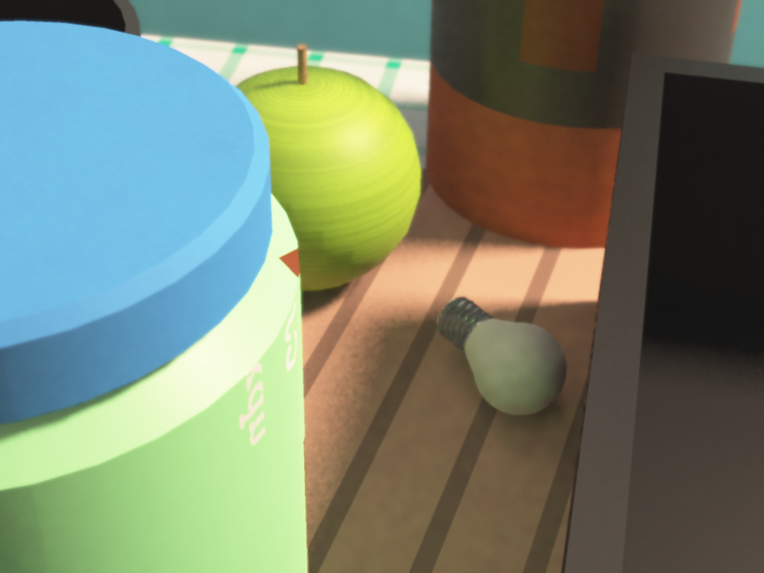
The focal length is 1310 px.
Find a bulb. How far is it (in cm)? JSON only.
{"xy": [505, 357], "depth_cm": 31.1}
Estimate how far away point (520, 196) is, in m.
0.38
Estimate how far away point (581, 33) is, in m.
0.34
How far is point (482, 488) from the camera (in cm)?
30.4
